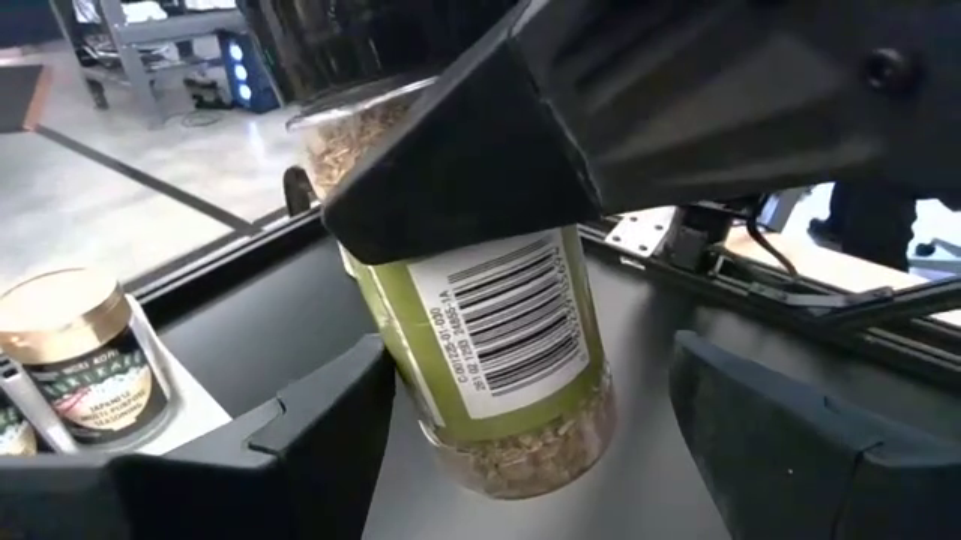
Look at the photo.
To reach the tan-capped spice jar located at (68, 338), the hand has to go left.
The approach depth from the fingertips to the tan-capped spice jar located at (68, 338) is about 5 in.
